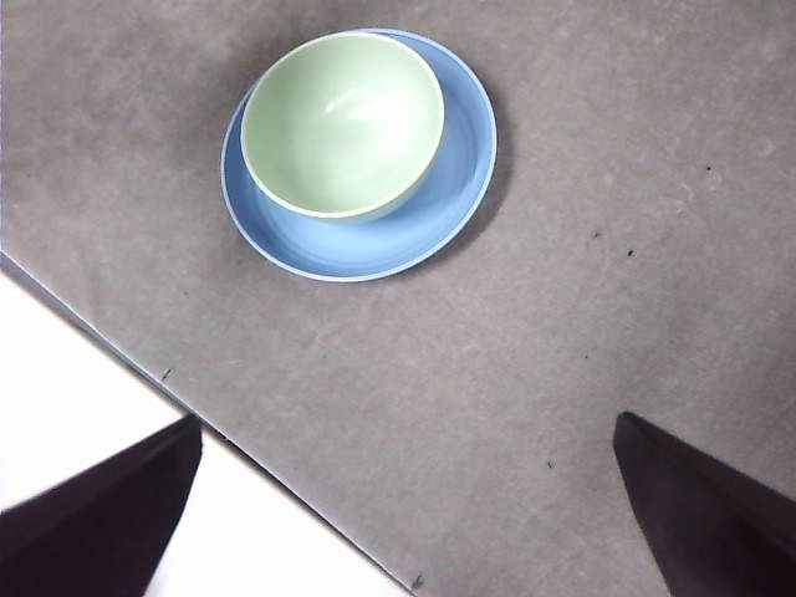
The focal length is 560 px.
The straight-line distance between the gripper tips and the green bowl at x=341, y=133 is 14.0 in.
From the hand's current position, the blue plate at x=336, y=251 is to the left.
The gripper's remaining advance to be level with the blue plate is 11.8 in.
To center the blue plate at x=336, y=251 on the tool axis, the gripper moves 2.1 in to the left and 1.9 in down.
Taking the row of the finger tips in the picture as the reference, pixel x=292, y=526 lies below it.
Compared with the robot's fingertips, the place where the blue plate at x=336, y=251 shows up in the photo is higher.
